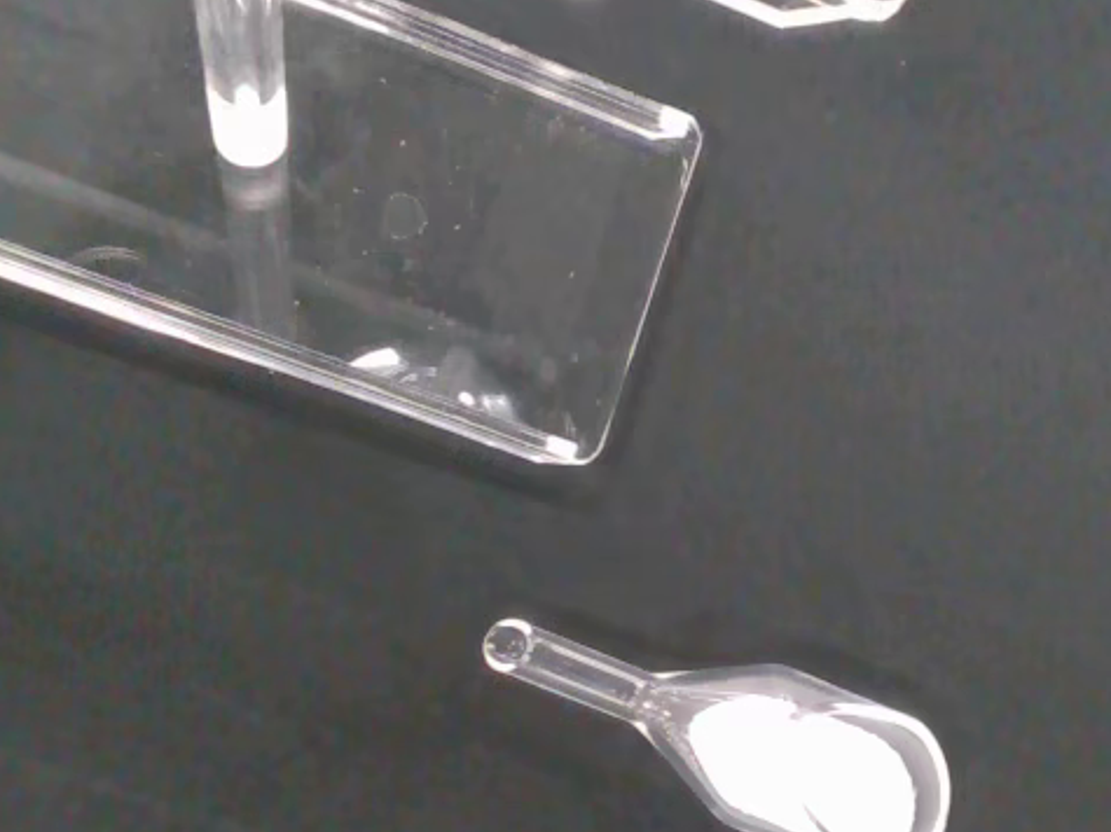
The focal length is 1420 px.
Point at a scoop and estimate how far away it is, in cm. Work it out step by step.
Location: (803, 763)
Endpoints: (490, 633), (943, 823)
Span in pixels = sqrt((943 - 490)^2 + (823 - 633)^2) = 491 px
Physical span ≈ 10.7 cm
Depth = focal length * physical span / span in pixels = 1420 * 10.7 / 491 = 30.9 cm
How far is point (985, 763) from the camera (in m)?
0.333
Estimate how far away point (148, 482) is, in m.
0.307
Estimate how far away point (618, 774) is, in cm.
31.2
